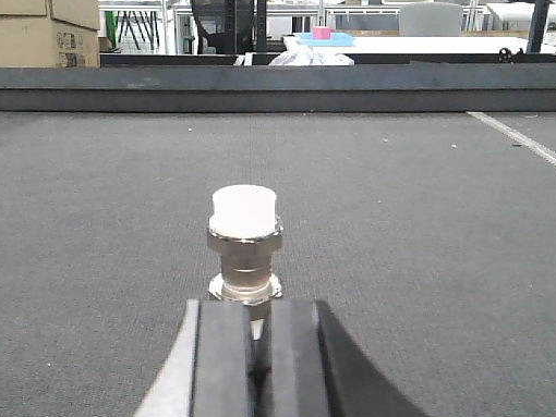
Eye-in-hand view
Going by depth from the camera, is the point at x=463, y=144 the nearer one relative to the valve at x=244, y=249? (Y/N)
N
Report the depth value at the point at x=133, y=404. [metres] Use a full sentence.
Relative to the camera, the point at x=133, y=404 sits at a depth of 0.314 m.
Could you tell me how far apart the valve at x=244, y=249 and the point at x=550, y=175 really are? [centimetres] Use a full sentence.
The valve at x=244, y=249 and the point at x=550, y=175 sit about 50.2 cm from each other.
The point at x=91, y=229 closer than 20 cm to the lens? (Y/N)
N
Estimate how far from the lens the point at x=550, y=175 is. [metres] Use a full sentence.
Seen from the camera, the point at x=550, y=175 lies at a depth of 0.663 m.
